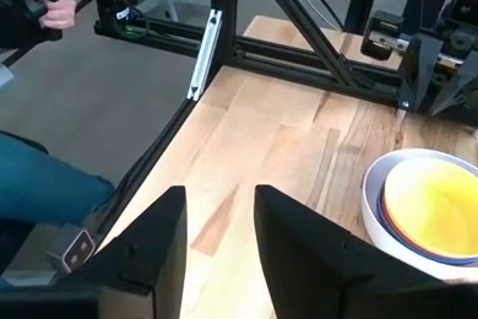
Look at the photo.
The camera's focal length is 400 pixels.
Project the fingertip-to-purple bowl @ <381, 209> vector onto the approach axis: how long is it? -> 30.2 cm or so.
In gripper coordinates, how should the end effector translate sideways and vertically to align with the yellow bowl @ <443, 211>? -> The sideways and vertical offset from the gripper's axis to the yellow bowl @ <443, 211> is 28.1 cm right and 18.2 cm down.
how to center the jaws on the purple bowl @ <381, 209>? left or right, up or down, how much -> About 21.9 cm right and 18.8 cm down.
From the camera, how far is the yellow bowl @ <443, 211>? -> Looks like 44.1 cm.
